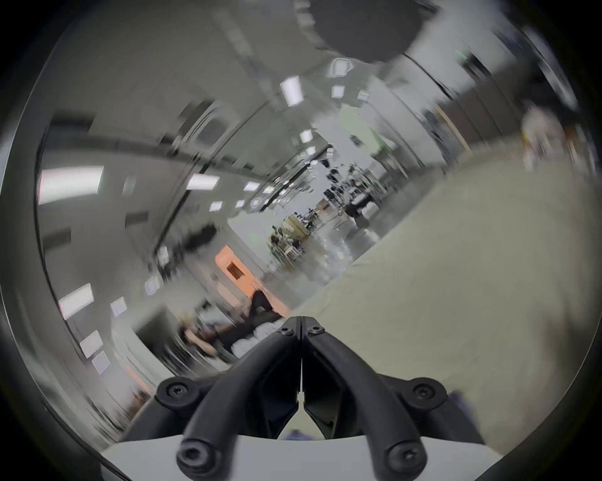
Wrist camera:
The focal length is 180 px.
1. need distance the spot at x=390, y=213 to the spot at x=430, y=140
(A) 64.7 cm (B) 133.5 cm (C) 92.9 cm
(B)
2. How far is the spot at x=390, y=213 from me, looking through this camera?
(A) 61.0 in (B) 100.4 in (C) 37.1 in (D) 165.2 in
(B)
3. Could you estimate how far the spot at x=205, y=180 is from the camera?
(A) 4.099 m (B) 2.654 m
(A)
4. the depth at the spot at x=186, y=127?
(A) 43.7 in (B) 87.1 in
(B)
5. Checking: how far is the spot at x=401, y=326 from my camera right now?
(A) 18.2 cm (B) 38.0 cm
(B)
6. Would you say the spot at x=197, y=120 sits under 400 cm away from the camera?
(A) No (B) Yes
(B)
